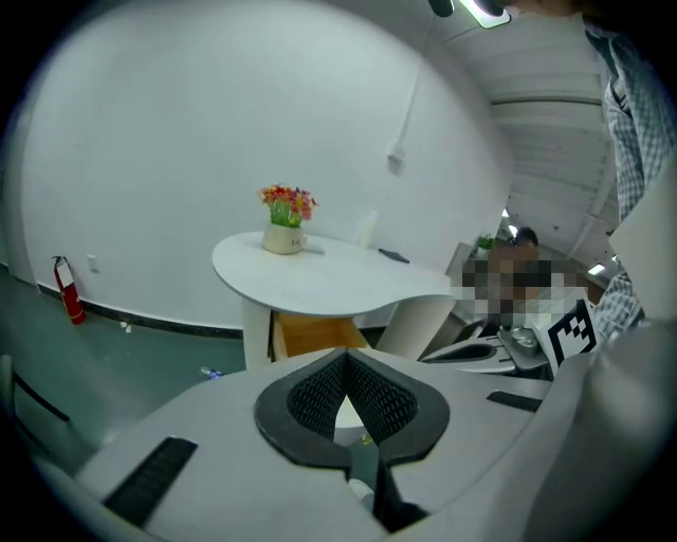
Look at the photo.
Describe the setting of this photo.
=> It is an indoor room with plain white walls, a green floor and a white curved table.
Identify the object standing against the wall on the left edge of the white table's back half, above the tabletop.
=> It is a pale pot of colourful flowers with green stems.
Which object lies further away from the lens, the spot at (312, 335) or the spot at (325, 217)?
=> the spot at (325, 217)
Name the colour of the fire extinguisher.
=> Red
